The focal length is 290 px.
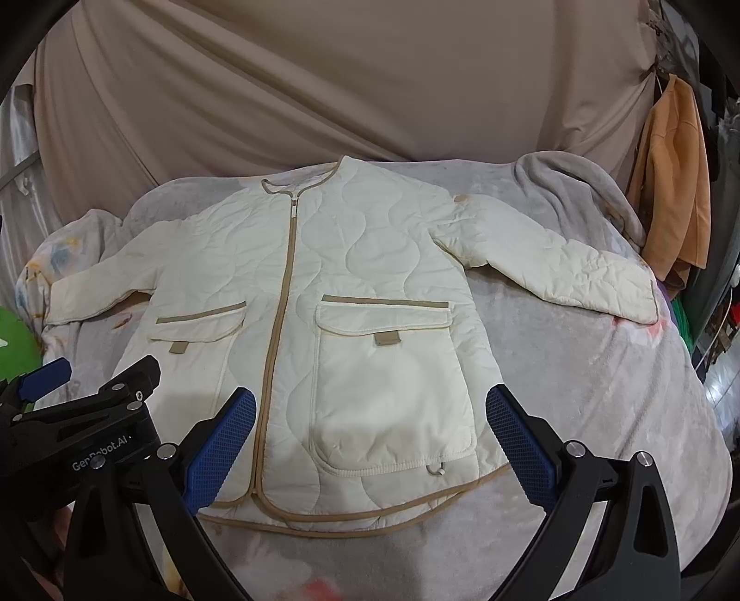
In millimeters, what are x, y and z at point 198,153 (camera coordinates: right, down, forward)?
(-306, -277, 379)

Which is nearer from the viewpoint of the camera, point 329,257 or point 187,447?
point 187,447

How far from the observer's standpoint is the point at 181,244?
30.7cm

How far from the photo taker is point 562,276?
0.34 m

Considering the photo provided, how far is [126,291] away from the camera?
0.25 metres

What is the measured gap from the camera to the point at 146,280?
266 mm

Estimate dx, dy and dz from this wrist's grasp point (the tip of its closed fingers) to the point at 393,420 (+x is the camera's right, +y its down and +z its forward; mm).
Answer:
(13, 35, 52)

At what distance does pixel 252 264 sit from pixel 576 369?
0.39 m

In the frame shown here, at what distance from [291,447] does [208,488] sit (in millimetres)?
107

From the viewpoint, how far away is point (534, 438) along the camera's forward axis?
72mm

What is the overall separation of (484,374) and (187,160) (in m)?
0.56

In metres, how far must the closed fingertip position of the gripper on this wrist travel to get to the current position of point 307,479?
0.08

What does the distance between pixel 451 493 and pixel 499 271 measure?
24.6cm

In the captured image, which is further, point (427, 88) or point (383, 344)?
point (427, 88)

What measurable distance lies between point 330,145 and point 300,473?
0.46 metres

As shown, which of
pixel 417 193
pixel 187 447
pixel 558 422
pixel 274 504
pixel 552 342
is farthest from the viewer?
pixel 417 193

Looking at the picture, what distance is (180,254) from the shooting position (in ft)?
0.96

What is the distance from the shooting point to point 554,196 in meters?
0.48

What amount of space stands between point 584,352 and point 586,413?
8.6 cm

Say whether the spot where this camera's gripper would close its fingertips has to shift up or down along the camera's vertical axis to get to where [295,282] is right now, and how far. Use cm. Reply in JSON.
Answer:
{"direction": "up", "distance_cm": 6.4}

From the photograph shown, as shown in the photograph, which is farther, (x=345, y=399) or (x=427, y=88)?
(x=427, y=88)

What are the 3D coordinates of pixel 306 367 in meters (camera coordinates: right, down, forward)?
(-0.048, 0.040, 0.202)

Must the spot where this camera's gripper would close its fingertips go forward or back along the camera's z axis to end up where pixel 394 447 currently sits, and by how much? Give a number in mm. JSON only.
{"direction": "forward", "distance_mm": 39}

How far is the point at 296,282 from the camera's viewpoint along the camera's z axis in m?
0.27

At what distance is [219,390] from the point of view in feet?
0.61

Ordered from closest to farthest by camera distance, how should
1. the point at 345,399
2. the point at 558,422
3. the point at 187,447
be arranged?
1. the point at 187,447
2. the point at 345,399
3. the point at 558,422

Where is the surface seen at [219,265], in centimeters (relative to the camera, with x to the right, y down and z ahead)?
(-16.7, -5.1, 27.9)
